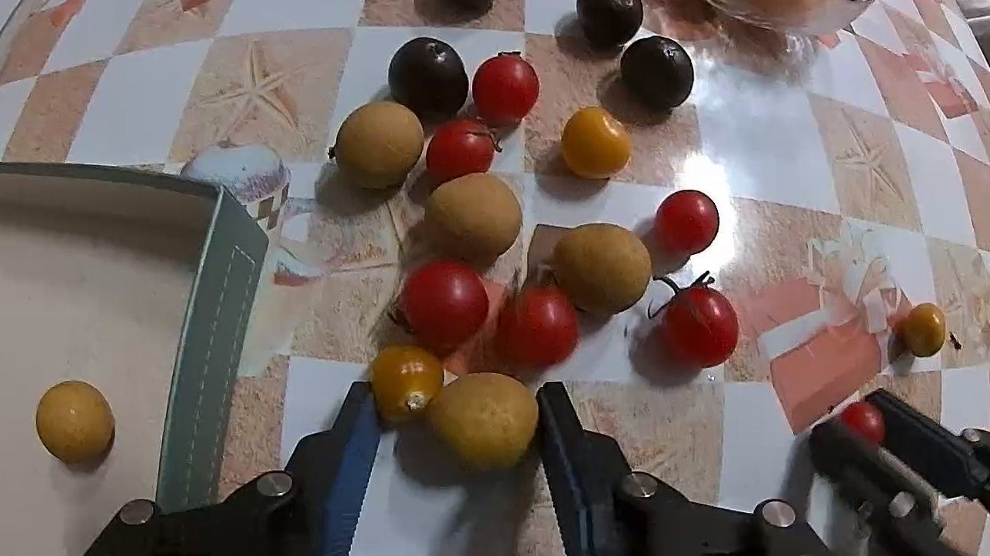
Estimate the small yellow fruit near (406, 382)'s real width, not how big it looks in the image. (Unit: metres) 0.019 m
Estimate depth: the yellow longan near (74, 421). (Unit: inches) 3.9 in
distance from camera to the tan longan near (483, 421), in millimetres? 104 mm
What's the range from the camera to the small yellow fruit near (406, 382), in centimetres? 11.7 cm
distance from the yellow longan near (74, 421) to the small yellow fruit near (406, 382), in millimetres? 102 mm
